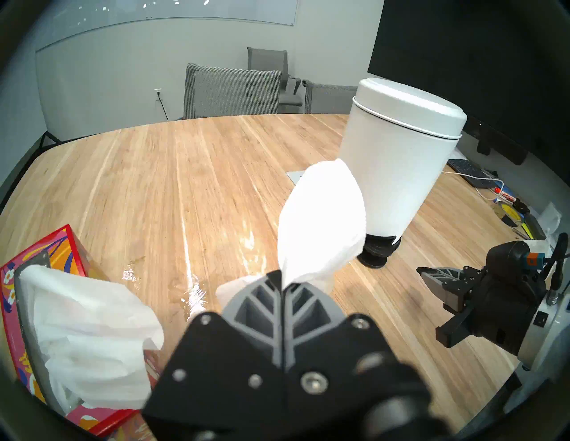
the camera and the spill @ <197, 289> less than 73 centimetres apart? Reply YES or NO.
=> YES.
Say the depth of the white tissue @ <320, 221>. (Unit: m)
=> 0.127 metres.
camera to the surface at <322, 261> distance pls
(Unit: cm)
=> 11.9 centimetres.
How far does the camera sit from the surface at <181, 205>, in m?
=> 0.437 metres.
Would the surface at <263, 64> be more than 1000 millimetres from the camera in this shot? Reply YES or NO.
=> YES.
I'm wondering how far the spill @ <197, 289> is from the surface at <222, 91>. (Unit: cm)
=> 98.6 centimetres.
